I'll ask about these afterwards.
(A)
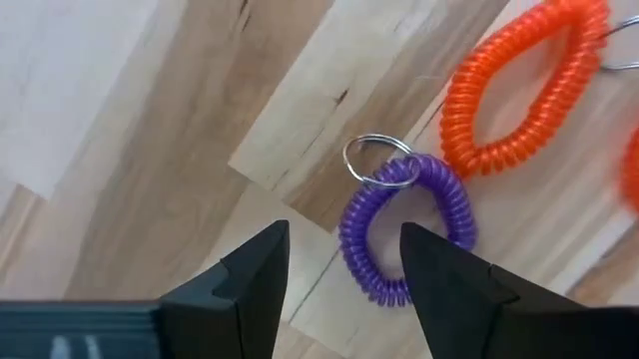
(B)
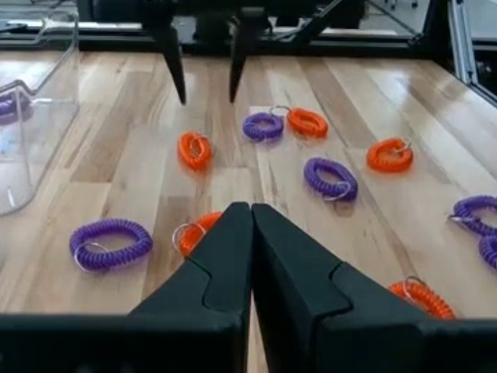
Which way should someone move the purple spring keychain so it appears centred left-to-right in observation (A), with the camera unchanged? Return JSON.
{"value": "left"}
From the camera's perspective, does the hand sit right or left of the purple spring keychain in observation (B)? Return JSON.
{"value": "left"}
